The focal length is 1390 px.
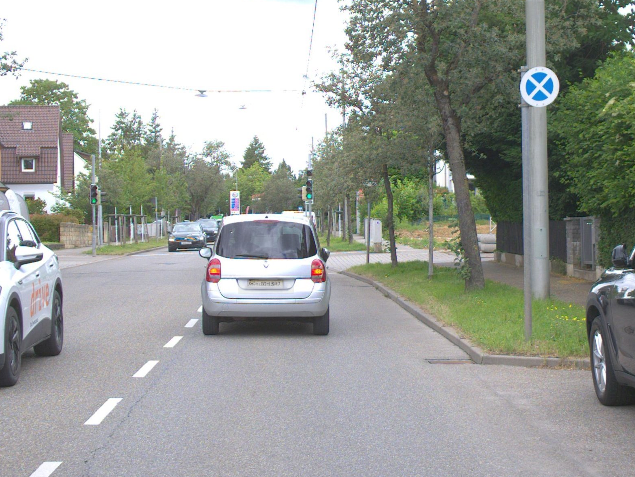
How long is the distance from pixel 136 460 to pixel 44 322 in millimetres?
4803

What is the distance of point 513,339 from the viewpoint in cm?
1504

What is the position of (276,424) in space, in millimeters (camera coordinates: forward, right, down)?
(10438, -307, 1385)

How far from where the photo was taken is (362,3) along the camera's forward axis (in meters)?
24.1

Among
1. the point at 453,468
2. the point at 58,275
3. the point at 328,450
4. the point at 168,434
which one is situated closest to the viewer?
the point at 453,468

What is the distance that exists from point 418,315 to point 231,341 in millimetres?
5267

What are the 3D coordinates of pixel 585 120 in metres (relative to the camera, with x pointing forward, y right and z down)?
(25.34, 4.91, -2.14)

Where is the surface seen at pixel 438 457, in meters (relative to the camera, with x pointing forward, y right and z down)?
(9.22, 0.80, 1.45)

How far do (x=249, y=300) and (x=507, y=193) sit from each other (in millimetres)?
21972

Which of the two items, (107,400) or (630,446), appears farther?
(107,400)

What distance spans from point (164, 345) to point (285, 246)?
1.90 meters

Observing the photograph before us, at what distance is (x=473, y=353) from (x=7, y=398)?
586 cm

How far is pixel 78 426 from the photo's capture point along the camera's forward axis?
10491mm

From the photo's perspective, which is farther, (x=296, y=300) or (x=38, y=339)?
(x=296, y=300)

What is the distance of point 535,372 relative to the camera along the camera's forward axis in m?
13.9

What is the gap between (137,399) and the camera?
1200 cm

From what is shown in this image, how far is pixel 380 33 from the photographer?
2339cm

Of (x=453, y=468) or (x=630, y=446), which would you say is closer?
(x=453, y=468)

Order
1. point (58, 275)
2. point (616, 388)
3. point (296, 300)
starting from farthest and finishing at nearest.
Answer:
1. point (296, 300)
2. point (58, 275)
3. point (616, 388)

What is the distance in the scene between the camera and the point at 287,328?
58.2 feet

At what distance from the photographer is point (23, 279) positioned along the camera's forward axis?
43.1 ft

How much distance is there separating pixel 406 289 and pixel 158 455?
18.8 m

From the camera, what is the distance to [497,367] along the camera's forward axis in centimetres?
1428
